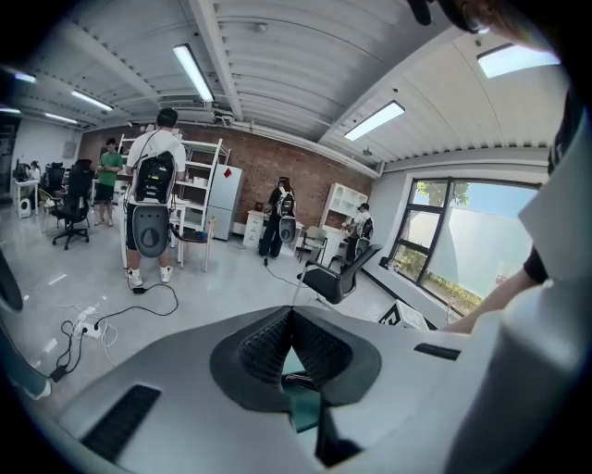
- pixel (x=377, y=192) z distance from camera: 333.0 cm
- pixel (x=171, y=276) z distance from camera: 126.6 cm
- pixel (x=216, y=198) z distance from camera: 245.5 cm
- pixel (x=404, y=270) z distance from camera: 247.7 cm
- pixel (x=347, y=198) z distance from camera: 323.7 cm
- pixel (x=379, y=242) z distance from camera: 300.5 cm
